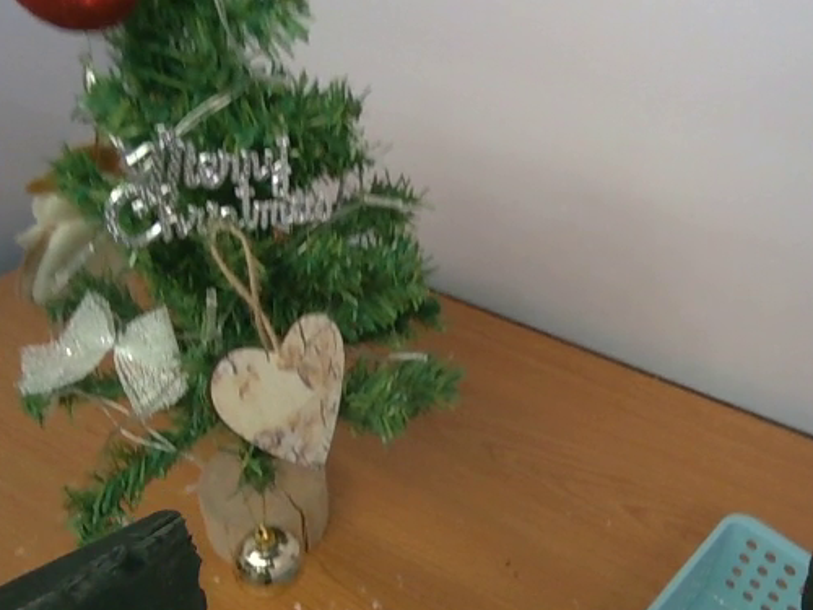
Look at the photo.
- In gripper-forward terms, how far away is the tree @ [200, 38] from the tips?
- 9.4in
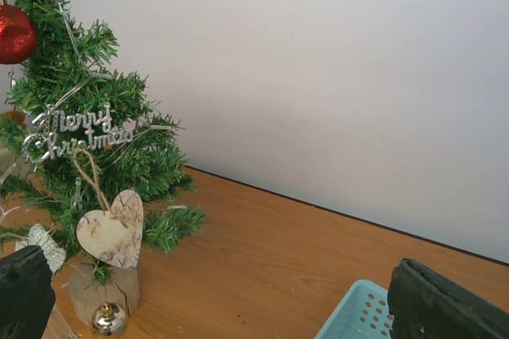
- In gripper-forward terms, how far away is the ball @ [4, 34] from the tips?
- 8.6in
